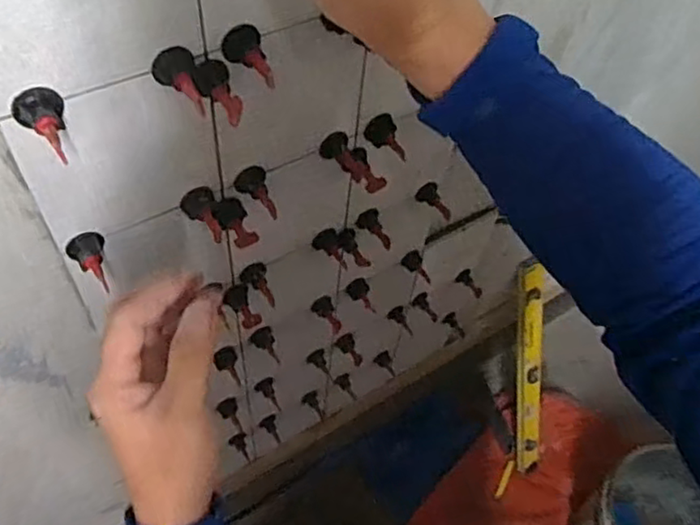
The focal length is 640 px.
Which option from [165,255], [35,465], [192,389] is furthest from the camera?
[35,465]

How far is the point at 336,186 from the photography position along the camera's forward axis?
72.2 cm

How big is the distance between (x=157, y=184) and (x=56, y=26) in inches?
6.86

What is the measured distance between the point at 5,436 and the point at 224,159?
43.4cm

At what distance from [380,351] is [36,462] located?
58.2 centimetres

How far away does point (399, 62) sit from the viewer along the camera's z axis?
0.332 m

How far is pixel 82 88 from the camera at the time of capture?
0.430 meters

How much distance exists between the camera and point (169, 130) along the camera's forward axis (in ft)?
1.652

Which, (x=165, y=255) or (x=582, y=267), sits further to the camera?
(x=165, y=255)

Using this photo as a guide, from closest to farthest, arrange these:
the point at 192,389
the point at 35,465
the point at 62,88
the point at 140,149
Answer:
the point at 192,389
the point at 62,88
the point at 140,149
the point at 35,465

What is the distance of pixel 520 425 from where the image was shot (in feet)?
5.296

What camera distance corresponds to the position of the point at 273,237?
2.317 feet

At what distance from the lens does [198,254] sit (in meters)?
0.648

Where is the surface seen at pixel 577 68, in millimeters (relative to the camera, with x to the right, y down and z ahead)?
(309, -264, 867)

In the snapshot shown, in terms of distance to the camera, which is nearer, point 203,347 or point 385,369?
point 203,347

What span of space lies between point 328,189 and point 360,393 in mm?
555

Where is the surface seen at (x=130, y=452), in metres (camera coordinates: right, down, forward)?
(-0.124, 0.108, 0.361)

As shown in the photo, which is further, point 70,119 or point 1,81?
point 70,119

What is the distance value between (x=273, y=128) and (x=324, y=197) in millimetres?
156

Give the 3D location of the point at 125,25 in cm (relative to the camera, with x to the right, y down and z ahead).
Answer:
(-14.9, -15.7, 41.6)

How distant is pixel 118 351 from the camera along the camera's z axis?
365 millimetres

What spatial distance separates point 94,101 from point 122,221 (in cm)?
13.0

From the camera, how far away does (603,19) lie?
0.812 metres
